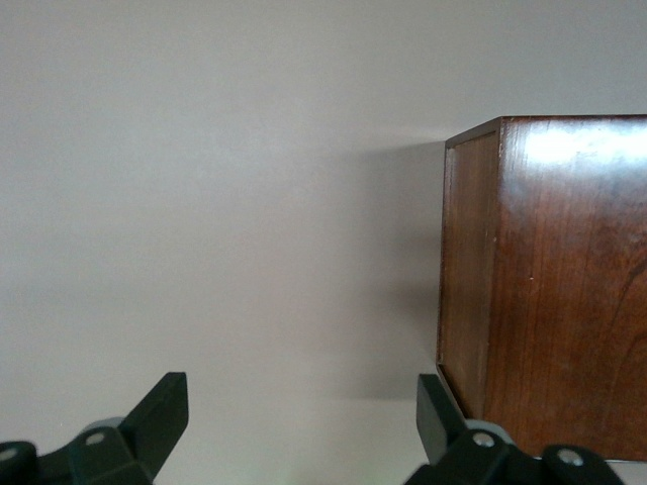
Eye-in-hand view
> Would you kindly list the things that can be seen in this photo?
The photo shows a brown, box-shaped object with a wood-grain finish, two black gripper fingers with metal screws, and a plain pale surface.
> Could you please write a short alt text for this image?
A glossy brown wood-grain box shape stands to the right against a pale background, with two black gripper fingers at the bottom.
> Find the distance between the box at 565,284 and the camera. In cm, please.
approx. 37.4 cm
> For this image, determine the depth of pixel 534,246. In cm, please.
approx. 37.0 cm
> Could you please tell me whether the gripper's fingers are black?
Yes, the gripper's fingers are black.
